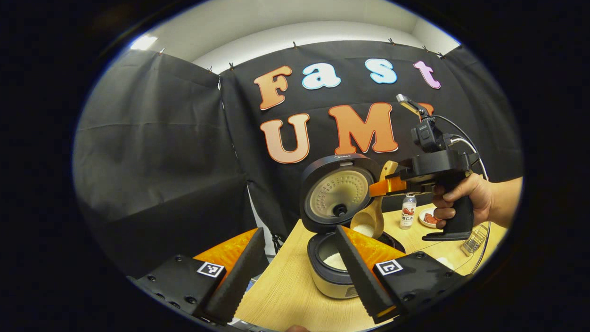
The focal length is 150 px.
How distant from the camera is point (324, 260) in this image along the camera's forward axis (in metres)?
0.387

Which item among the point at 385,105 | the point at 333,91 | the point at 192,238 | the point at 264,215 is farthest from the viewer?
the point at 264,215

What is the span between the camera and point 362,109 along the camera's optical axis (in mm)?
720

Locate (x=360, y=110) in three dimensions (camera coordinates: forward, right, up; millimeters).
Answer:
(726, 362, 350)

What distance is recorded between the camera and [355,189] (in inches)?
15.30

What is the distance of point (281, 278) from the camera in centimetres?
36.7

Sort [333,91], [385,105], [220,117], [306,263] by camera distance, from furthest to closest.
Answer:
[220,117]
[333,91]
[385,105]
[306,263]

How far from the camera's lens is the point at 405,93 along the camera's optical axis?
1.975 ft

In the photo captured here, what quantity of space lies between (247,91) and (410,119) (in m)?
1.093

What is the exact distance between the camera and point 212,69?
90.5 centimetres

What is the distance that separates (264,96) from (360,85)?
2.036 ft

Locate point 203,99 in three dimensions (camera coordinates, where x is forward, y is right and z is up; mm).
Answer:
(824, -642, 533)

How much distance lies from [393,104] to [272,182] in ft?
3.232

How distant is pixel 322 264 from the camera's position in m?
0.272

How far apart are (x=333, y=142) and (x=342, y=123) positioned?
0.439 feet

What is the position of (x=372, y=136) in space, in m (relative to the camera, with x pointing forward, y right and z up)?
(0.732, 0.425, 0.183)

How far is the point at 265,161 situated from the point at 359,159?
2.655 ft

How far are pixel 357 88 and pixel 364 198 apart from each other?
2.291 feet

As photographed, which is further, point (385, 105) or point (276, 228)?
point (276, 228)

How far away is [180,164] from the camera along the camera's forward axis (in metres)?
0.617

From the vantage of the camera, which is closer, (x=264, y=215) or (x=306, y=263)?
(x=306, y=263)

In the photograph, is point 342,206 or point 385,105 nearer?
point 342,206

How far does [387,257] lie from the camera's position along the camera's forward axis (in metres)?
0.071
